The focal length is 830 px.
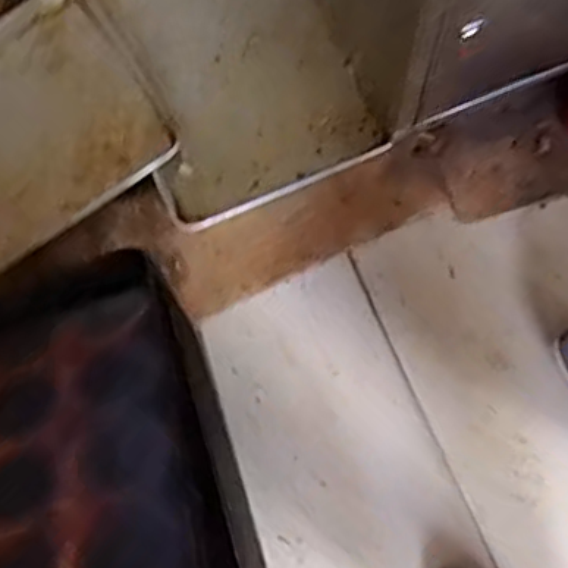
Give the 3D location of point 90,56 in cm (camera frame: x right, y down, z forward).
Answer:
(-34.0, -40.1, 141.3)

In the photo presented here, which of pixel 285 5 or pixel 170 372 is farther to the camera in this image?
pixel 285 5

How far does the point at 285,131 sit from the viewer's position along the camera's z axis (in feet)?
4.700

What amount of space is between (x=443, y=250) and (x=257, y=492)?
0.481 meters

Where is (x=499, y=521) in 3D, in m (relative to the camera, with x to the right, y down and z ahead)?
(0.309, 0.343, 1.288)

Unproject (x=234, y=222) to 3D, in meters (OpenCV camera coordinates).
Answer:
(-0.086, -0.106, 1.401)

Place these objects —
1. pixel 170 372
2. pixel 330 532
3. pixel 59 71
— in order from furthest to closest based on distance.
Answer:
pixel 59 71 > pixel 330 532 > pixel 170 372

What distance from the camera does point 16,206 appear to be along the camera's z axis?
55.23 inches

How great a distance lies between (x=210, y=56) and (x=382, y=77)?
1.110 ft

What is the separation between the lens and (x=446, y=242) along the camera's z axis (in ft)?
4.509

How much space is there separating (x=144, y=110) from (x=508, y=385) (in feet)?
2.402

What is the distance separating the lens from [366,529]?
1.286 metres

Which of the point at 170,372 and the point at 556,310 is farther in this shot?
the point at 556,310

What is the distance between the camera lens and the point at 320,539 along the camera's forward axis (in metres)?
1.283

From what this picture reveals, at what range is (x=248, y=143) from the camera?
56.34 inches

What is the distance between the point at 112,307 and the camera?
855 mm

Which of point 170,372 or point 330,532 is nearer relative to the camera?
point 170,372

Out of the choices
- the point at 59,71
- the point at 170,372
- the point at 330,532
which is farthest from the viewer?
the point at 59,71

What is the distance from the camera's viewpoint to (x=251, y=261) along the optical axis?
1.404 m

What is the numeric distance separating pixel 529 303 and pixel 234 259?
1.537 ft

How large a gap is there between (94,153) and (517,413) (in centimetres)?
79.6

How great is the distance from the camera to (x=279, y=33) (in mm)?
1487

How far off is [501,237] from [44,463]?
883 mm
